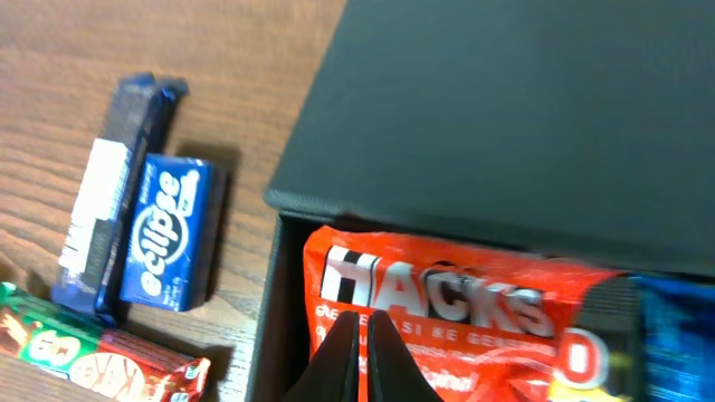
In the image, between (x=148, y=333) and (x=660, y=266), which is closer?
(x=660, y=266)

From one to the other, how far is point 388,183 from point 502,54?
7.7 centimetres

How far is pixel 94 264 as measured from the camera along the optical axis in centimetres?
19.2

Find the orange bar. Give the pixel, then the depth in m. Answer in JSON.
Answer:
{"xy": [101, 363], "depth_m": 0.185}

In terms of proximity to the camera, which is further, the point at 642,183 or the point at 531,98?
the point at 531,98

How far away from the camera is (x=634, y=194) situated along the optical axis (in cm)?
10.7

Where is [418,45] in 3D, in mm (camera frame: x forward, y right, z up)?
(149, 24, 65)

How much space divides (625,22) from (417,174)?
0.116 metres

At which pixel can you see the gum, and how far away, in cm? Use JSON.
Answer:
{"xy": [168, 228], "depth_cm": 18.4}

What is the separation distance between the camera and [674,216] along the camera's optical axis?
102 mm

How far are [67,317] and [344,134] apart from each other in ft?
0.641

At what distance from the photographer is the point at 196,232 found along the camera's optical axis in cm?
18.4

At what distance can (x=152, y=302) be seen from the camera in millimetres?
182

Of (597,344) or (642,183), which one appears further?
(597,344)

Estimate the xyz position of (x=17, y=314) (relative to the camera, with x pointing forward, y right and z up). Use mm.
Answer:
(198, -189, -62)

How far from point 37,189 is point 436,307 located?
0.254m

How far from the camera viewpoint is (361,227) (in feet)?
0.374

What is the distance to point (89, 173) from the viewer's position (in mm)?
199

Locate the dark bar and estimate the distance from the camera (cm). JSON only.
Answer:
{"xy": [117, 191], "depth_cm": 19.4}

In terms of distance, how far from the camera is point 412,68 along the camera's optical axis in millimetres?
141
